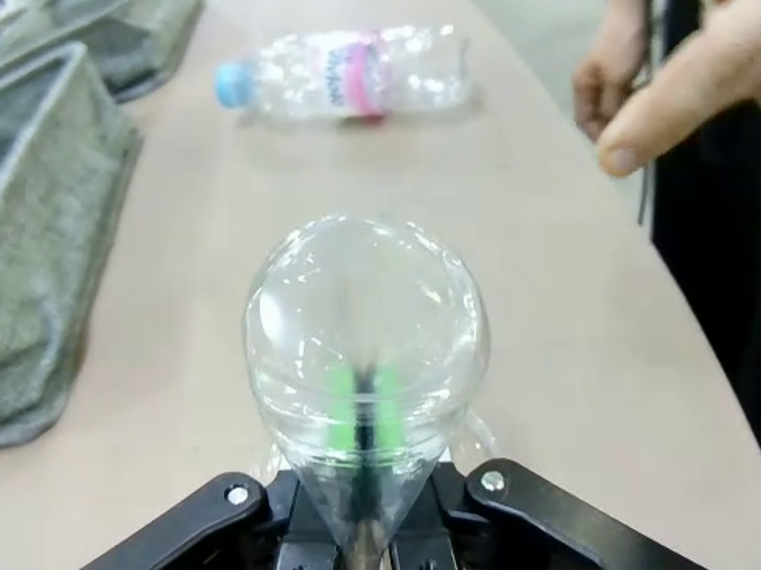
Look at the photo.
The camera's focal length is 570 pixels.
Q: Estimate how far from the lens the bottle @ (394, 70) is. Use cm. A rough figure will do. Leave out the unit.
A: 33
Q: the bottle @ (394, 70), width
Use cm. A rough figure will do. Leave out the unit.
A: 5
